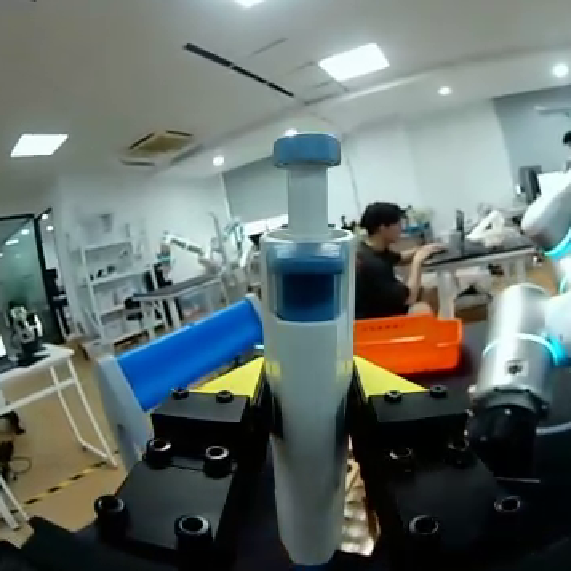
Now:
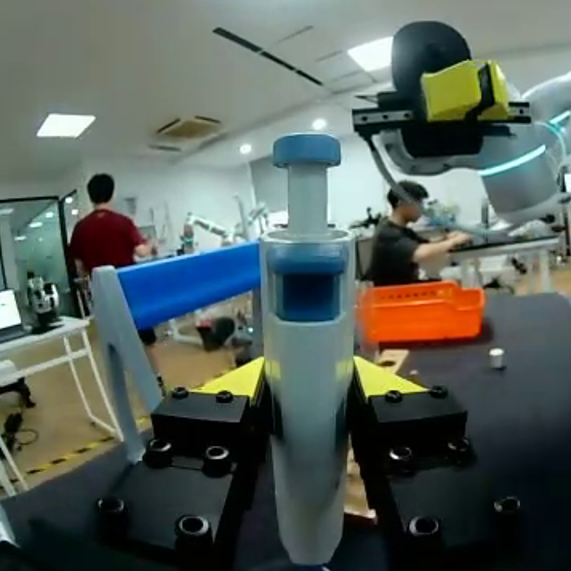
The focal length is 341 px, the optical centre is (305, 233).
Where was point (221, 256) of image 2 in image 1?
[210, 324]
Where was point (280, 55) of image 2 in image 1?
[252, 68]
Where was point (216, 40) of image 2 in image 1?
[187, 56]
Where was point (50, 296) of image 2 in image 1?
[33, 327]
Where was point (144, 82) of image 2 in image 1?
[116, 99]
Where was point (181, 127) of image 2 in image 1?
[154, 141]
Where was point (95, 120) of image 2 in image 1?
[68, 138]
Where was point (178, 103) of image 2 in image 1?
[150, 118]
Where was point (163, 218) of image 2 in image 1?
[139, 233]
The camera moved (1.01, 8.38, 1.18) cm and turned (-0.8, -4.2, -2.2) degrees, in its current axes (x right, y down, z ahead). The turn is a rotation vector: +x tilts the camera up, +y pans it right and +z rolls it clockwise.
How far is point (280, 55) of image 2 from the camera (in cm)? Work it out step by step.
Same point in image 1: (252, 68)
Lens distortion: too large to triangulate
Estimated depth ~ 286.3 cm
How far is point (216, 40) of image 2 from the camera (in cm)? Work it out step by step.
Same point in image 1: (187, 56)
Lens distortion: too large to triangulate
Estimated depth ~ 240.5 cm
